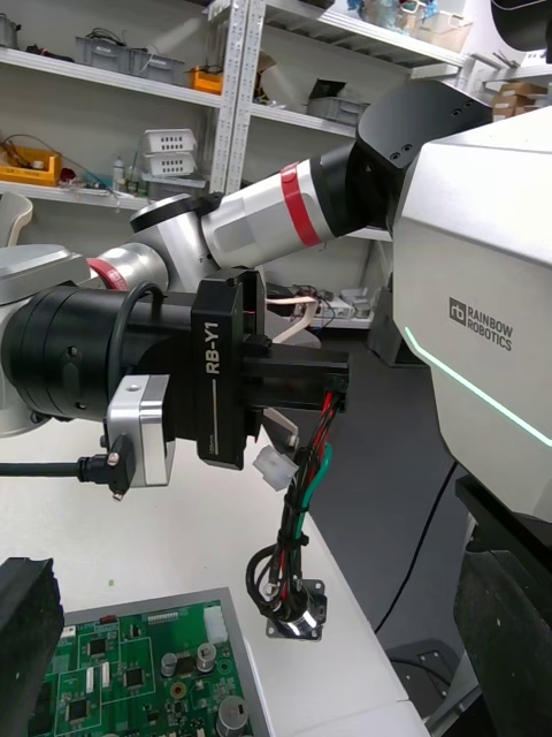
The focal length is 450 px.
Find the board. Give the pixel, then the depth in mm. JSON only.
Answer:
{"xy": [125, 674], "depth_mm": 293}

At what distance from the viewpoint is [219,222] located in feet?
1.698

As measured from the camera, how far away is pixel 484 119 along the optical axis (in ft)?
1.288

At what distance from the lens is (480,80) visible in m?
2.897

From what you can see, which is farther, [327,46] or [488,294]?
[327,46]

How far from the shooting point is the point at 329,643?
0.506 m

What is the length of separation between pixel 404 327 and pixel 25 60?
2.655 meters

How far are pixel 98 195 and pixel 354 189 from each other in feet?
7.697

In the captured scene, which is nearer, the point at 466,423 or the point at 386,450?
the point at 466,423

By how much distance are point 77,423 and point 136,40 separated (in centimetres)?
268.4

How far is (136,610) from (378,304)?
3.343 meters

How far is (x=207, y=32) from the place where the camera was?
104.80 inches

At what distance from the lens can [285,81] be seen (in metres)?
2.906

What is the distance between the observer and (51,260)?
0.922 ft

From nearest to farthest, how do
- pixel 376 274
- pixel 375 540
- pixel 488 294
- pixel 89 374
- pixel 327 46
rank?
1. pixel 89 374
2. pixel 488 294
3. pixel 375 540
4. pixel 327 46
5. pixel 376 274

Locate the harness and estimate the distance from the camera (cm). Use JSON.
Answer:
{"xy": [300, 507], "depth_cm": 22.9}

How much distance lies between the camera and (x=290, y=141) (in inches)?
118.10

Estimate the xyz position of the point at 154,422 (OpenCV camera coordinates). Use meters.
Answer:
(-0.046, 0.022, 0.177)

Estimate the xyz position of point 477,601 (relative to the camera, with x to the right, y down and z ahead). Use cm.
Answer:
(4.5, 5.1, 9.8)
